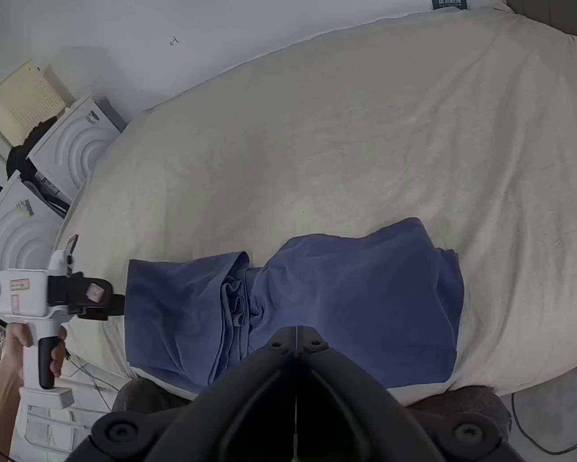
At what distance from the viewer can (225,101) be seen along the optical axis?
67.2 centimetres

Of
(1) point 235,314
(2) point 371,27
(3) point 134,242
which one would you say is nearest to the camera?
(1) point 235,314

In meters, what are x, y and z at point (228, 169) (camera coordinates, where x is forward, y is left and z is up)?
(0.443, 0.110, 0.110)

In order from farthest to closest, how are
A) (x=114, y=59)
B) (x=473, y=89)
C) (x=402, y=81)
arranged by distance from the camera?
1. (x=114, y=59)
2. (x=402, y=81)
3. (x=473, y=89)

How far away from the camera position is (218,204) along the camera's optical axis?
1.311ft

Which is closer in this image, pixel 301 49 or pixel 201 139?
pixel 201 139

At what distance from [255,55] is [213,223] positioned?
1027 mm

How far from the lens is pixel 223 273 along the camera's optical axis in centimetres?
28.8

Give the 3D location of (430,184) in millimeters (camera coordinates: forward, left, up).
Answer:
(269, -171, 55)

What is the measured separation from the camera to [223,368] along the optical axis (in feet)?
0.760

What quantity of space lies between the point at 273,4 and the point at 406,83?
85.0 cm

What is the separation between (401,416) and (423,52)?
680 mm

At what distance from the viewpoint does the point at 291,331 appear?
4.01 inches

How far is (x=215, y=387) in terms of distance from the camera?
66mm

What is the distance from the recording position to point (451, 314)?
18.6cm

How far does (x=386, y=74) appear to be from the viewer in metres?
0.437

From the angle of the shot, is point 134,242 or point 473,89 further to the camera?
point 134,242

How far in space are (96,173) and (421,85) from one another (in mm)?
1197

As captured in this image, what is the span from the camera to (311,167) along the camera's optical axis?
36.1 centimetres

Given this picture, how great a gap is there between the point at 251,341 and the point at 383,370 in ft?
0.438

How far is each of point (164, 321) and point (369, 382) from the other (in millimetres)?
276

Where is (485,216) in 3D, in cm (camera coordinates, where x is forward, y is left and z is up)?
(21.9, -21.4, 1.4)

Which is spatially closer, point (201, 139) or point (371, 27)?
point (201, 139)
